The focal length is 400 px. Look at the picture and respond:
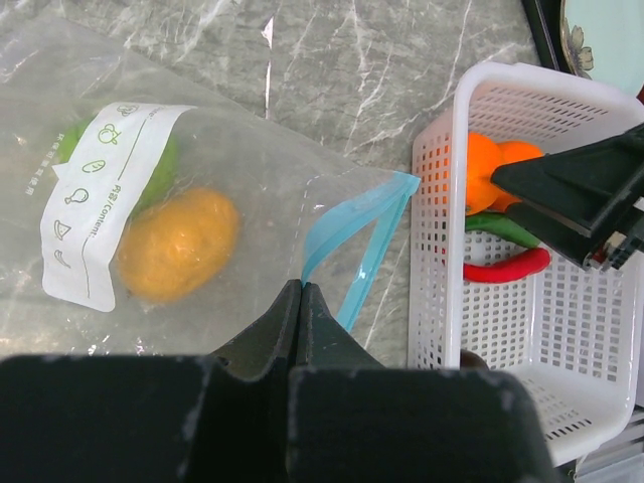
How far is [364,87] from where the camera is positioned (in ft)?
1.23

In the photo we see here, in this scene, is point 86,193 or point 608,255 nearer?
point 86,193

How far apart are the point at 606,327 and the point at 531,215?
187mm

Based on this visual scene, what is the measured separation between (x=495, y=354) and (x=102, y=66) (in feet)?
1.59

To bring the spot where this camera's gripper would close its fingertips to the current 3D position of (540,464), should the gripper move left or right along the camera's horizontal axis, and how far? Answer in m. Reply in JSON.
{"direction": "right", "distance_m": 0.022}

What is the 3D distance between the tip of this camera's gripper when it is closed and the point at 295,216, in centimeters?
20.5

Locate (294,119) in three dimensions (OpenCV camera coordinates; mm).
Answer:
(-23, -110, 346)

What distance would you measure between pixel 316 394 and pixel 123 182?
22.2cm

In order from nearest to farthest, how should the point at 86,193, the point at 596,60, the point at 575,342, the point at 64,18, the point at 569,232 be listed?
1. the point at 86,193
2. the point at 64,18
3. the point at 569,232
4. the point at 575,342
5. the point at 596,60

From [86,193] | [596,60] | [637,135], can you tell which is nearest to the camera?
[86,193]

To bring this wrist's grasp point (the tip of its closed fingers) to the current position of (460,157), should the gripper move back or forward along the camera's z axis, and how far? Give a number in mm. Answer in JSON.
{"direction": "forward", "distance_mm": 141}

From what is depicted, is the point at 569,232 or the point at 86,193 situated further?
the point at 569,232

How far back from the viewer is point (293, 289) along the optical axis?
13.4 cm

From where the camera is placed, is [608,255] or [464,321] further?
[464,321]

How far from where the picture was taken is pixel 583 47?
1.619 feet

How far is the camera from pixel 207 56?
312 millimetres

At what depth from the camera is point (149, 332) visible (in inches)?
12.06

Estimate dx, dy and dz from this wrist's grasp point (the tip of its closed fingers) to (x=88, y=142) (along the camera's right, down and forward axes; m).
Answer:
(-0.125, -0.075, 0.070)

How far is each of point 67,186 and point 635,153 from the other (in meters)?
0.34

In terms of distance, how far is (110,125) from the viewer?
0.747ft

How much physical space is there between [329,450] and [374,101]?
0.39 metres

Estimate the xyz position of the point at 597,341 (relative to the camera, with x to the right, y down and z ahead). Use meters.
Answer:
(0.308, 0.109, 0.434)

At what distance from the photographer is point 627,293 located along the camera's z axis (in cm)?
41.1

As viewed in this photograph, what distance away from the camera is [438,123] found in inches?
13.28

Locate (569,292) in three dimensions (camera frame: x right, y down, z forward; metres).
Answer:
(0.289, 0.056, 0.454)

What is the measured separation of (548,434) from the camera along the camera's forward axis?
0.39 metres

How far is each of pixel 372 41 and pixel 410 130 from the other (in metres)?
0.09
